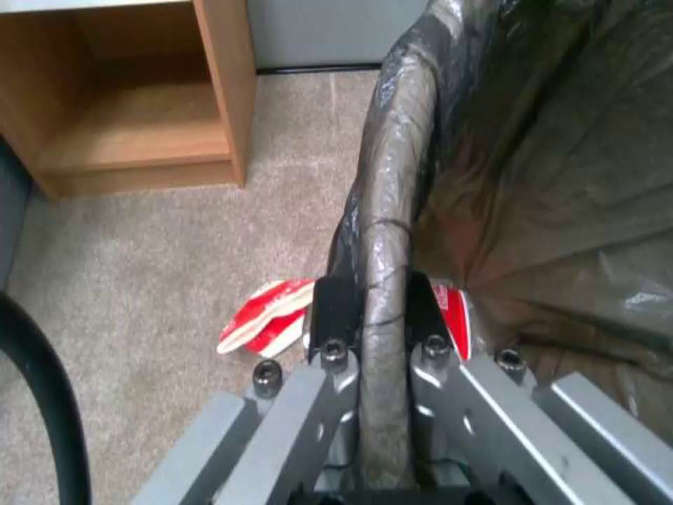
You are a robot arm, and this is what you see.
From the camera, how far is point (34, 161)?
Estimated at 25.7in.
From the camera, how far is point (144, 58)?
Estimated at 32.6in.
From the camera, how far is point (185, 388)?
Estimated at 20.7in.
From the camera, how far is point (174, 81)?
Estimated at 30.7in.
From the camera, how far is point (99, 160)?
Estimated at 25.9in.
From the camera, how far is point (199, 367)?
Estimated at 21.3in.
